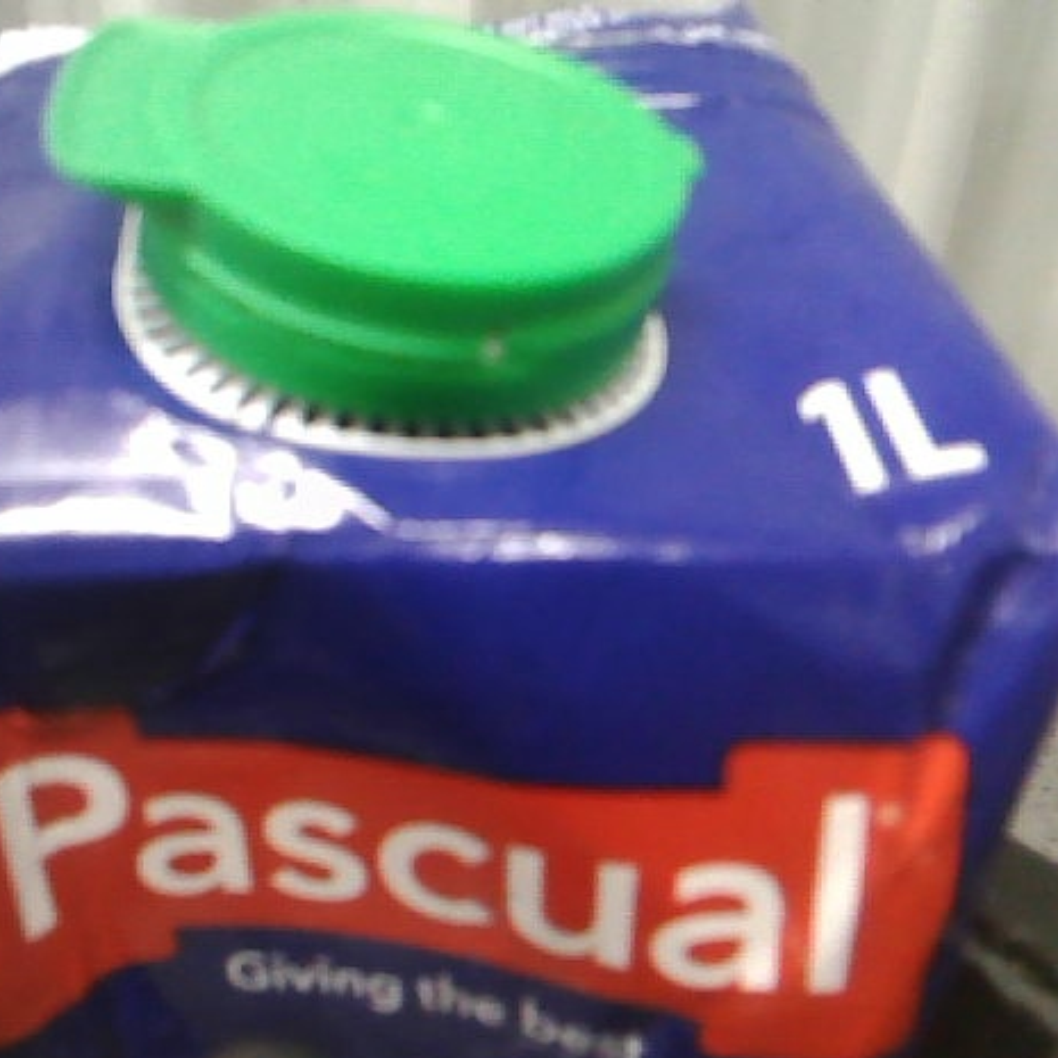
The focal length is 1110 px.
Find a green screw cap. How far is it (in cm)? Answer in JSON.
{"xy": [410, 217], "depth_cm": 5.1}
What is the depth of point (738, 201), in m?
0.066
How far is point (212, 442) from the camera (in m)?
0.052
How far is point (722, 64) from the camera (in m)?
0.080
